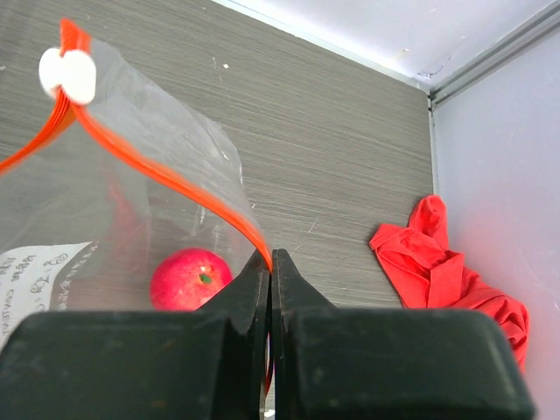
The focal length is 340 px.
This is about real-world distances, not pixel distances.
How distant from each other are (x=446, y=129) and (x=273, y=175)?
41.1 centimetres

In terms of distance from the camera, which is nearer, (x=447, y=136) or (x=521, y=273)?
(x=521, y=273)

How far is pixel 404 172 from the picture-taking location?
1.921 ft

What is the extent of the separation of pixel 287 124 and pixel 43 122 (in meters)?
0.306

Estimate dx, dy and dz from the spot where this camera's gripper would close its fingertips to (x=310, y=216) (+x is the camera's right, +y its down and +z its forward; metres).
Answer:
(0.051, -0.014, 0.336)

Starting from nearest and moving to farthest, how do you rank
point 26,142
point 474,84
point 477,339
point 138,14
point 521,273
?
point 477,339, point 26,142, point 138,14, point 521,273, point 474,84

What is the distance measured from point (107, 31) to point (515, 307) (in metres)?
0.639

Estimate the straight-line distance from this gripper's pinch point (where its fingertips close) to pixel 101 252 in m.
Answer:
0.284

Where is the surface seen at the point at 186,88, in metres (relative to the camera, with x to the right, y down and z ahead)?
(-0.118, -0.167, 0.457)

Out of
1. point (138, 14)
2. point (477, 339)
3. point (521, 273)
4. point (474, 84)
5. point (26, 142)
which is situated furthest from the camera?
point (474, 84)

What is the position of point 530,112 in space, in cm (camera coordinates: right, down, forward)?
(40.3, -16.0, 53.7)

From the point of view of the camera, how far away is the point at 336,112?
55.6 cm

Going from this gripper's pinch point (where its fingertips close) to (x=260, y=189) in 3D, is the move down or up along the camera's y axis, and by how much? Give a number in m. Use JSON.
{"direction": "up", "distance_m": 0.051}

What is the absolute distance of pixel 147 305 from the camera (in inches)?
14.59

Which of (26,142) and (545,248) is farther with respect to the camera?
(545,248)

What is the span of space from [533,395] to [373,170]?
0.380 m

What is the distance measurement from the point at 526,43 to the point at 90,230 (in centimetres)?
70.2

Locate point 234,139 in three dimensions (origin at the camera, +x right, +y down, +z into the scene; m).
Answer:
(-0.056, -0.101, 0.466)

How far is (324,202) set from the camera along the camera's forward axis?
50.1cm

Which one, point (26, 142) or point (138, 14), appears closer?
point (26, 142)

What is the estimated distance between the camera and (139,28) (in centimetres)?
45.1

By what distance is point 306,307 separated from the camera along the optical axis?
0.083 meters

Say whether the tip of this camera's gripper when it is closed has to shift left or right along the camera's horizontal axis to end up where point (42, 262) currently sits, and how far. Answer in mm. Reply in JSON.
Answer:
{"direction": "left", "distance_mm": 230}

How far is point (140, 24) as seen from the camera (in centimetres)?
45.3

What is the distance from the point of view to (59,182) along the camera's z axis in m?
0.365

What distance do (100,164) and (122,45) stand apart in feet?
0.554

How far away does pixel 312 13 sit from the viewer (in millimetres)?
563
